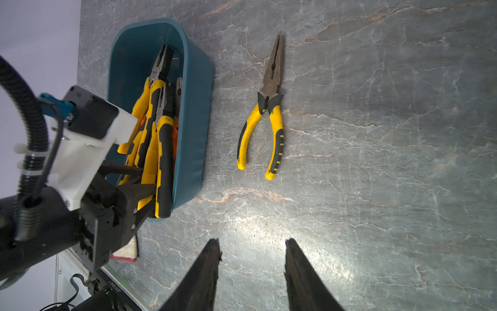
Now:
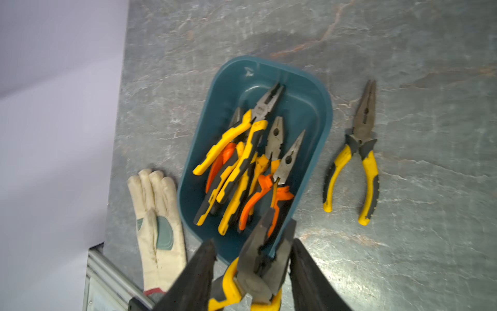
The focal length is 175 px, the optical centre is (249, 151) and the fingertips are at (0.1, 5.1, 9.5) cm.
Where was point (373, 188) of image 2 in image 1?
[276, 142]
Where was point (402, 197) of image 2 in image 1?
[305, 152]
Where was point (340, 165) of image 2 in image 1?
[250, 123]
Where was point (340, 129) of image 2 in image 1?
[256, 88]
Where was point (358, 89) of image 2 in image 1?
[270, 46]
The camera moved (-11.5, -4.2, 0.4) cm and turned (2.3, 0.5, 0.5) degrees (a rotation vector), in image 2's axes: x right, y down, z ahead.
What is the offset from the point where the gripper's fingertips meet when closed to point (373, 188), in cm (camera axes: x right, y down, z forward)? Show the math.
Same point in image 1: (276, 142)
Lens distortion: small
Without the rotation = (276, 142) rotated by (-2.3, -0.5, -0.5) degrees = (274, 149)
Shift in x = 274 - 373 = -99 px
Pixels from centre = 274 - 249 = 25 px
Depth = (focal length * move right - pixels from centre * move ahead) / shift = (175 * (-11.5) - 25 * 0.4) / (-99) = (-2012.5 - 10) / (-99) = -2022.5 / (-99) = 20.4 cm
Right of the camera ≈ 14.6 cm
Down from the camera ≈ 4.1 cm
Offset = (right, down, depth) - fingertips = (14.6, 4.1, 20.4) - (0.1, 5.1, 9.5) = (14.5, -1.0, 10.9) cm
If I closed now, would that point be between the fingertips? no
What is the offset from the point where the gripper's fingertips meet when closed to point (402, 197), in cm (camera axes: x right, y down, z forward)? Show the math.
Same point in image 1: (305, 152)
Lens distortion: small
Without the rotation = (305, 152) rotated by (-2.3, -0.5, -0.5) degrees = (303, 159)
Shift in x = 303 - 402 = -99 px
Pixels from centre = 303 - 249 = 54 px
Depth = (focal length * move right - pixels from centre * move ahead) / shift = (175 * (-11.5) - 54 * 0.4) / (-99) = (-2012.5 - 21.6) / (-99) = -2034.1 / (-99) = 20.5 cm
Right of the camera ≈ 18.0 cm
Down from the camera ≈ 5.1 cm
Offset = (right, down, depth) - fingertips = (18.0, 5.1, 20.5) - (0.1, 5.1, 9.5) = (17.9, 0.0, 11.0) cm
If I closed now, would that point be between the fingertips? no
